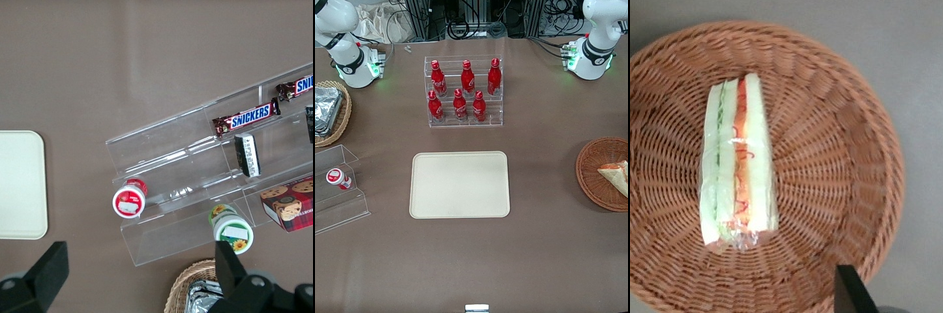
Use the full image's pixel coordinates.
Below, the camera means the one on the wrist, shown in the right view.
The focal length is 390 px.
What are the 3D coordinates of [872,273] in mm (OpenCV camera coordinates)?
(78, 106, 356)

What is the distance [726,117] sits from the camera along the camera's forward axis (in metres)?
0.318

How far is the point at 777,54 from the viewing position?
0.328 m

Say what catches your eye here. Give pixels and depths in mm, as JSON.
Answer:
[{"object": "sandwich", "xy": [738, 164], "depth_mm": 292}, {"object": "basket", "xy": [652, 267], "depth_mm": 386}]

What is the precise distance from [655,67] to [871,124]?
0.625 ft

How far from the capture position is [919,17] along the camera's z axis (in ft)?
1.176

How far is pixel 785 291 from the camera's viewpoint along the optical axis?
391mm

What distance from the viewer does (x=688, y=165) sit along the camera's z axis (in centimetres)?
37.6

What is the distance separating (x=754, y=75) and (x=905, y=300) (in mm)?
289

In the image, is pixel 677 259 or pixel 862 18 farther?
pixel 677 259

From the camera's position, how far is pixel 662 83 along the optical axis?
1.142 ft

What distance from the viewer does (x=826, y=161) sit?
1.227ft

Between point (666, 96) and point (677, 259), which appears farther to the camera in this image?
point (677, 259)

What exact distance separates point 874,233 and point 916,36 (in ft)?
0.616

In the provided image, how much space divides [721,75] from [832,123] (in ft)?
0.377

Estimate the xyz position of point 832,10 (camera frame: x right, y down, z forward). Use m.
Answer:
(0.042, -0.137, 0.358)

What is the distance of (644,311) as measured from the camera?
43.4 cm

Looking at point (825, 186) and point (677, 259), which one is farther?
point (677, 259)
